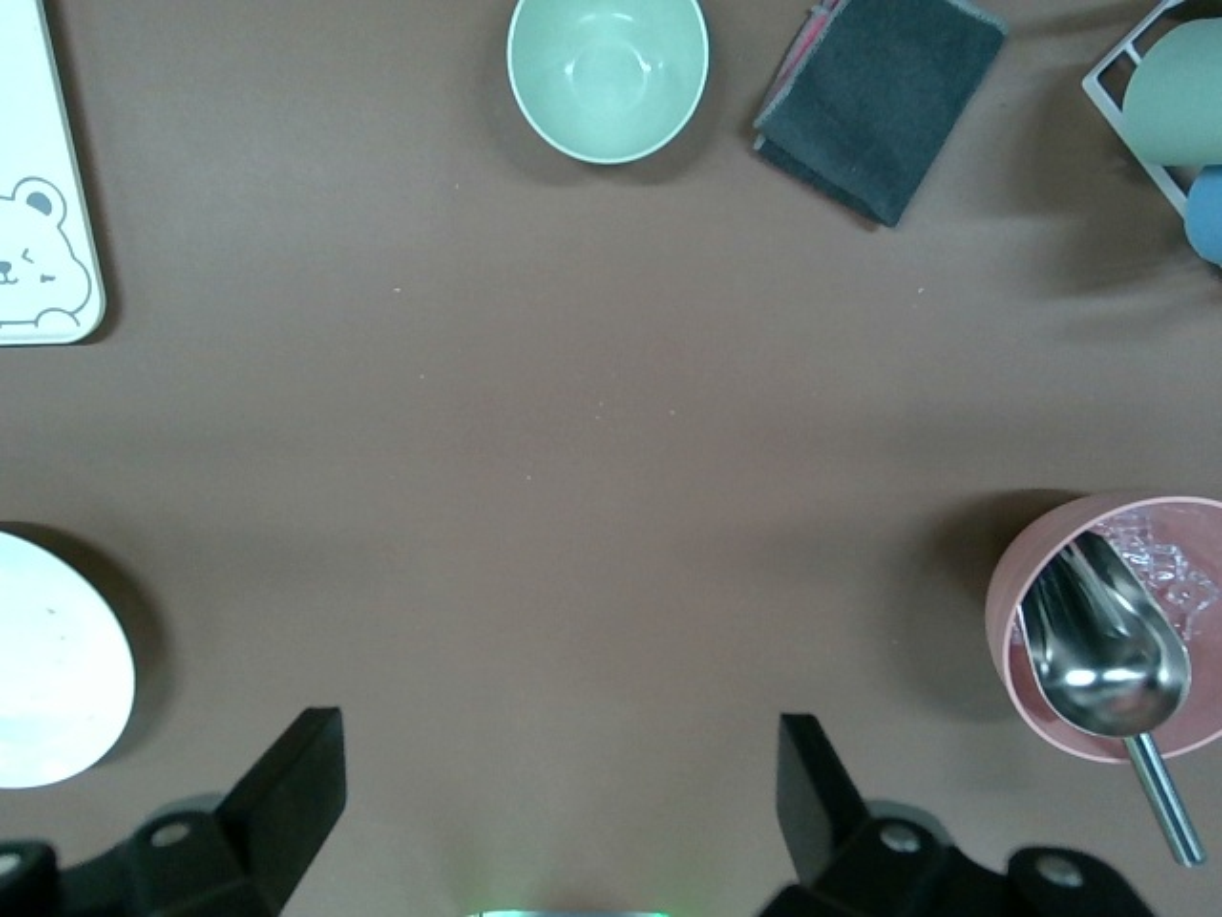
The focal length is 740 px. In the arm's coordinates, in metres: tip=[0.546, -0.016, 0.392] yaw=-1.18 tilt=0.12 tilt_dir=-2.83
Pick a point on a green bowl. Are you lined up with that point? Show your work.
Green bowl: at (608, 75)
Where the gripper would land: (599, 422)
Offset right in the image ~ 0.011 m
Offset up in the image ~ 0.228 m
Image right, in the arm's axes = (cos(yaw), sin(yaw)) = (cos(-1.18), sin(-1.18)) = (0.381, -0.925)
Image up, in the arm's axes = (-sin(yaw), cos(yaw)) = (0.925, 0.381)
Move = offset right * image right + offset up * image up = 0.011 * (0.381, -0.925) + 0.228 * (0.925, 0.381) = (0.215, 0.077) m
New position = tip + move = (0.546, -0.016) + (0.215, 0.077) = (0.761, 0.061) m
Distance to move = sqrt(0.215**2 + 0.077**2) = 0.228 m
Lined up (within 0.02 m)? 0.228 >= 0.02, so no
